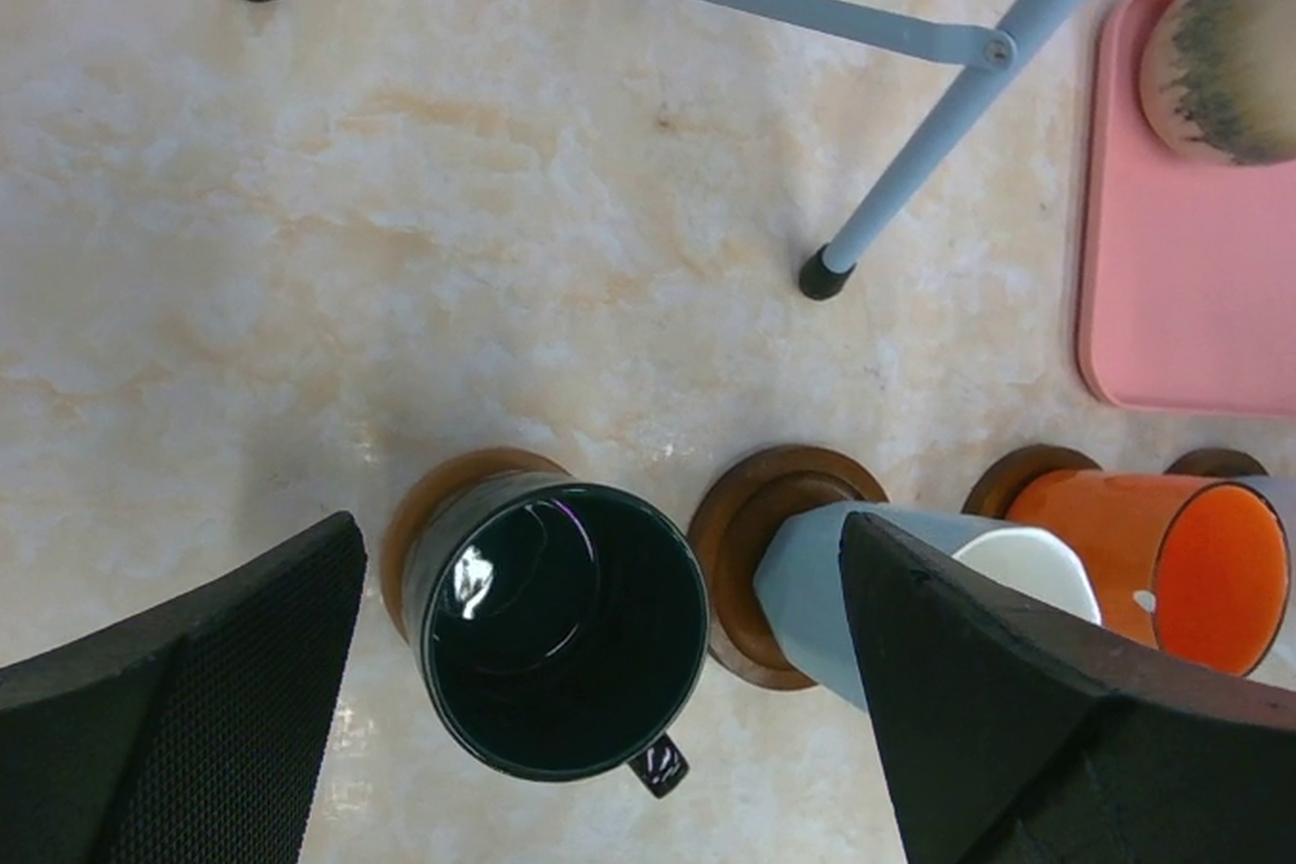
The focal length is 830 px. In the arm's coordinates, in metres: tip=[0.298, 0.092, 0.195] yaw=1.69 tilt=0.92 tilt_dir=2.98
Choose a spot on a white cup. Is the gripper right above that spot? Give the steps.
White cup: at (1017, 553)
Where the gripper would land: (485, 494)
Error right in the image ≈ 0.174 m
Error up in the image ≈ -0.022 m
Image right, in the arm's axes = (cos(yaw), sin(yaw)) = (cos(1.69), sin(1.69)) = (-0.119, 0.993)
Image up, in the arm's axes = (-sin(yaw), cos(yaw)) = (-0.993, -0.119)
Move = error right * image right + error up * image up = 0.174 * (-0.119, 0.993) + (-0.022) * (-0.993, -0.119) = (0.001, 0.175) m
Goal = tip + move = (0.298, 0.092) + (0.001, 0.175) = (0.299, 0.267) m
Length of the move = sqrt(0.001^2 + 0.175^2) = 0.175 m
Lined up (within 0.02 m)? 0.175 >= 0.02, so no
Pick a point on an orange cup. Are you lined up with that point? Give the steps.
Orange cup: at (1220, 534)
Where the gripper would land: (485, 494)
Error right in the image ≈ 0.334 m
Error up in the image ≈ -0.027 m
Image right, in the arm's axes = (cos(yaw), sin(yaw)) = (cos(1.69), sin(1.69)) = (-0.119, 0.993)
Image up, in the arm's axes = (-sin(yaw), cos(yaw)) = (-0.993, -0.119)
Move = error right * image right + error up * image up = 0.334 * (-0.119, 0.993) + (-0.027) * (-0.993, -0.119) = (-0.013, 0.335) m
Goal = tip + move = (0.298, 0.092) + (-0.013, 0.335) = (0.285, 0.427) m
Length of the move = sqrt((-0.013)^2 + 0.335^2) = 0.335 m
Lined up (within 0.02 m)? 0.335 >= 0.02, so no
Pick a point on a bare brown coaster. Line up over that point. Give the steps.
Bare brown coaster: at (786, 480)
Where the gripper would land: (485, 494)
Error right in the image ≈ 0.148 m
Error up in the image ≈ -0.003 m
Image right, in the arm's axes = (cos(yaw), sin(yaw)) = (cos(1.69), sin(1.69)) = (-0.119, 0.993)
Image up, in the arm's axes = (-sin(yaw), cos(yaw)) = (-0.993, -0.119)
Move = error right * image right + error up * image up = 0.148 * (-0.119, 0.993) + (-0.003) * (-0.993, -0.119) = (-0.015, 0.147) m
Goal = tip + move = (0.298, 0.092) + (-0.015, 0.147) = (0.283, 0.239) m
Length of the move = sqrt((-0.015)^2 + 0.147^2) = 0.148 m
Lined up to begin with (within 0.02 m)? 0.148 >= 0.02, so no
